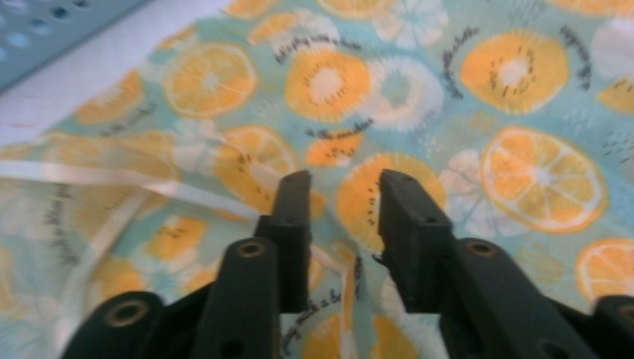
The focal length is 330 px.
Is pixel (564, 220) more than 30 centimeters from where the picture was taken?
No
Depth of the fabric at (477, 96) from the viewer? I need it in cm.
About 16.2 centimeters from the camera.
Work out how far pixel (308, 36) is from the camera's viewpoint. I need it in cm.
Roughly 19.3 centimeters.
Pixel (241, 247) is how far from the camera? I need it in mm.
Roughly 72 millimeters.
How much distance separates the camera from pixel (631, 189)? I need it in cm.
About 13.5 centimeters.
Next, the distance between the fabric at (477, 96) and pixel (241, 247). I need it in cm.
About 14.4 centimeters.
